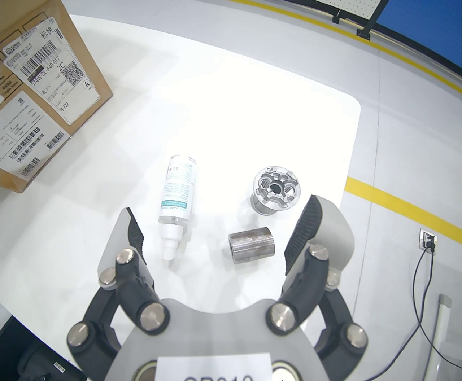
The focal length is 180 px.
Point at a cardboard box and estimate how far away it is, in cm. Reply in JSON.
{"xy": [52, 83], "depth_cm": 22.4}
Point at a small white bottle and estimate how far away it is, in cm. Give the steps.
Location: (180, 180)
Opposite edges: (166, 259), (185, 155)
Apparent span = sqrt((185 - 166)^2 + (259 - 155)^2) = 106 px
True span ≈ 13.4 cm
Distance = focal length * true span / apparent span = 180 * 13.4 / 106 = 22.8 cm
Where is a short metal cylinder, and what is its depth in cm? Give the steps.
Location: (249, 245)
Opposite edges: (230, 249), (273, 240)
Apparent span = sqrt((273 - 230)^2 + (249 - 240)^2) = 44 px
True span ≈ 5.2 cm
Distance = focal length * true span / apparent span = 180 * 5.2 / 44 = 21.3 cm
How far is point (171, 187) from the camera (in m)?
0.22
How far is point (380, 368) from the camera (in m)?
0.63
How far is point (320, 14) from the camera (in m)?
1.55
